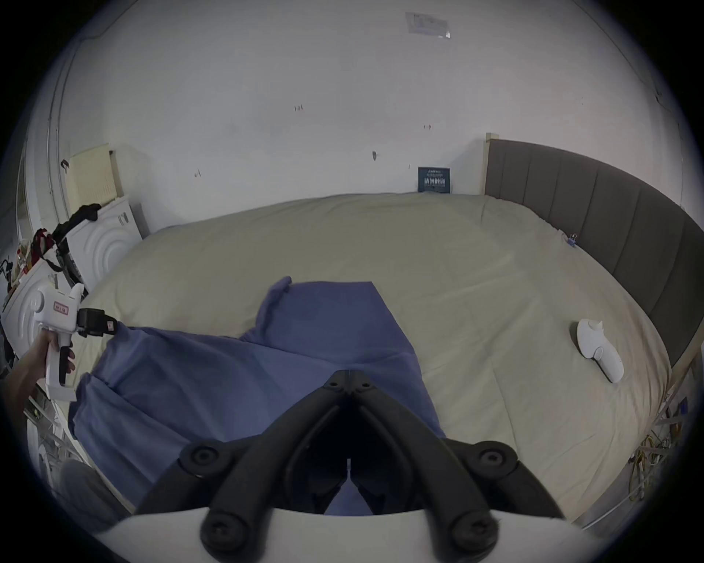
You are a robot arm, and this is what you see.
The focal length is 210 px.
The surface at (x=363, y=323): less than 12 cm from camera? no
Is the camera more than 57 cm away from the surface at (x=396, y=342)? no
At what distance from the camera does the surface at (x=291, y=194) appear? Roughly 98.1 cm from the viewpoint.
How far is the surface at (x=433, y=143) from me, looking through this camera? Maybe 83.7 cm.
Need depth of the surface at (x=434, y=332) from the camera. The depth is 26.1 cm.
